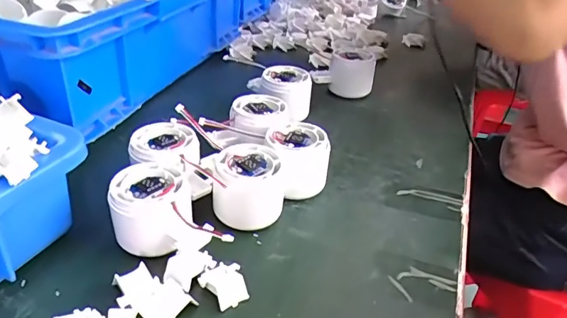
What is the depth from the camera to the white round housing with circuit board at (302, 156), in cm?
41.7
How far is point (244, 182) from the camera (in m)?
0.36
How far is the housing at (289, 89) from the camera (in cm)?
53.6
